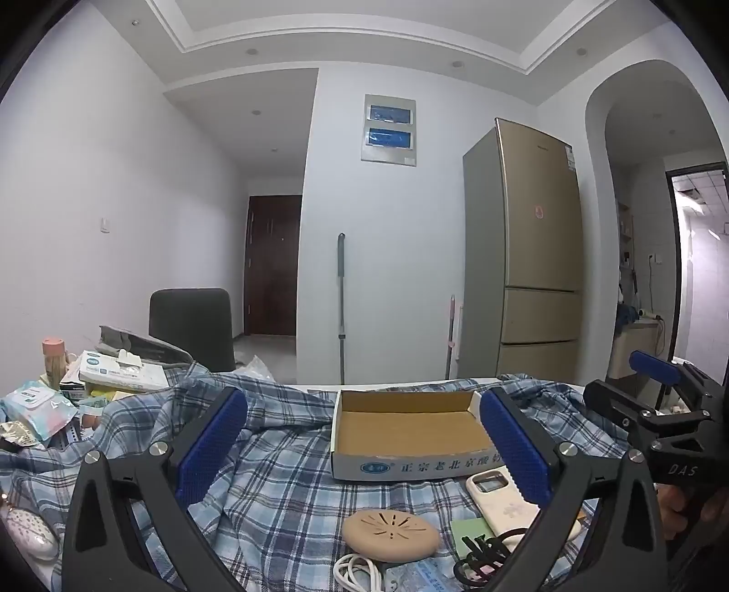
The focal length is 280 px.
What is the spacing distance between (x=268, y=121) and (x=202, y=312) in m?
2.20

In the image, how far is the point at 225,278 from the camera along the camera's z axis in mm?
3318

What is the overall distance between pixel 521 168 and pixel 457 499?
131.1 centimetres

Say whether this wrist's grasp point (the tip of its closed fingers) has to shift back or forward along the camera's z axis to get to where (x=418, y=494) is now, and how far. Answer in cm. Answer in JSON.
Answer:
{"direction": "forward", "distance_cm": 12.0}

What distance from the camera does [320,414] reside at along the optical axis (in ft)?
1.37

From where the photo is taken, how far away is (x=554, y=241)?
3.514 ft

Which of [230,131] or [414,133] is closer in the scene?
[414,133]

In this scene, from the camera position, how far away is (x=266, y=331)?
408.2 centimetres

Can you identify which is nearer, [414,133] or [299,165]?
[414,133]

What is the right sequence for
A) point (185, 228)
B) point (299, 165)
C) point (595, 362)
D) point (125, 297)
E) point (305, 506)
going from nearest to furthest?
point (305, 506) < point (595, 362) < point (125, 297) < point (185, 228) < point (299, 165)

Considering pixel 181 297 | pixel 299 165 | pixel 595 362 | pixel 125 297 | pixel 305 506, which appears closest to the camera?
pixel 305 506

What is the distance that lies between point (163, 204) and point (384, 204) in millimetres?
1810

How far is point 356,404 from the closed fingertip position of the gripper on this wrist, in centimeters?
33.7

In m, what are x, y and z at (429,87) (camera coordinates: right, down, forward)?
(0.441, -1.487, 1.424)

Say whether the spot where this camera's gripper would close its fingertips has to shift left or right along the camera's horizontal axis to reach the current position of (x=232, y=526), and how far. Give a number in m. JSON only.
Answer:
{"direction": "left", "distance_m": 0.117}

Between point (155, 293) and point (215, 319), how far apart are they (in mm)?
269

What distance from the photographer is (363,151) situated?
4.748 feet

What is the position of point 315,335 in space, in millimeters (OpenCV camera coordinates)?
(-265, 156, 1521)

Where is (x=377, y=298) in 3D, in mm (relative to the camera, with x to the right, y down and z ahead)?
(73, -49, 1535)

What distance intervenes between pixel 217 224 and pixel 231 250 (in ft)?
1.92

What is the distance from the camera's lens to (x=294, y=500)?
0.23 m

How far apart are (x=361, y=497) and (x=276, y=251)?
4076 mm

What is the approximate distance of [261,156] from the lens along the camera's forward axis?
3.04 metres

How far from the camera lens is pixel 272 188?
3.88m

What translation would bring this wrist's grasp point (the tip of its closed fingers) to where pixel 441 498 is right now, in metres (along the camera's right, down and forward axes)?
(0.082, 0.167, 0.107)

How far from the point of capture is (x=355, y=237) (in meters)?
1.50

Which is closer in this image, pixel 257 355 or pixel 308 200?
pixel 308 200
